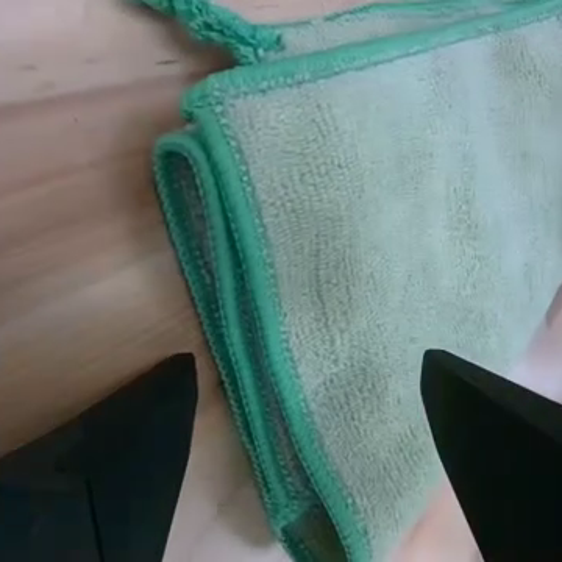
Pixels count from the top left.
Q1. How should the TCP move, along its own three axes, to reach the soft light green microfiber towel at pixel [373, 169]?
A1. 1.7 cm right, 4.0 cm up, 2.6 cm forward.

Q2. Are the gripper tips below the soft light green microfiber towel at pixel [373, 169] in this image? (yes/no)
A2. Yes.

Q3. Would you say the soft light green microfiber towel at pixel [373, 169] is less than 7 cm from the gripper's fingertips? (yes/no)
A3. Yes.

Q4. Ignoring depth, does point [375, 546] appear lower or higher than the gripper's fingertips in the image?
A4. Lower.

